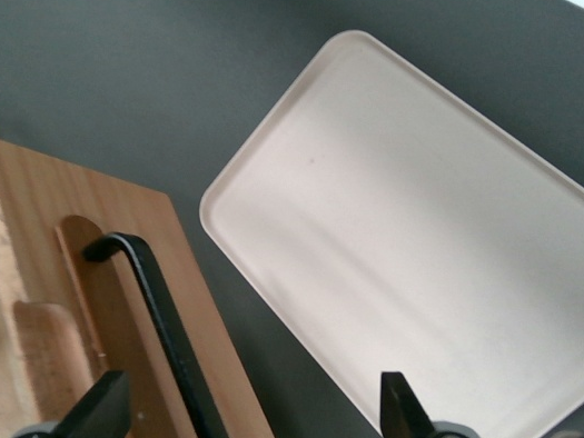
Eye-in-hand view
How far does the spot at pixel 43,355 lie from the point of view of this shot?

roughly 0.168 m

How far does the camera sit from the spot at pixel 160,332?

roughly 0.179 m

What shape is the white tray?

It is a rectangle with rounded corners.

Kindly provide the distance between the spot at pixel 160,332 and the spot at pixel 43,355.

roughly 0.047 m

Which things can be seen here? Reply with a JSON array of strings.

["white tray", "wooden object", "black bar", "dark grey surface", "gripper fingers"]

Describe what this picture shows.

A white tray lies on a dark grey surface beside a wooden object with a black bar on it, and dark gripper fingers show at the bottom edge.

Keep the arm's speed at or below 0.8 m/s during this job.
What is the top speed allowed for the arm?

The arm may move at up to 0.8 m/s.

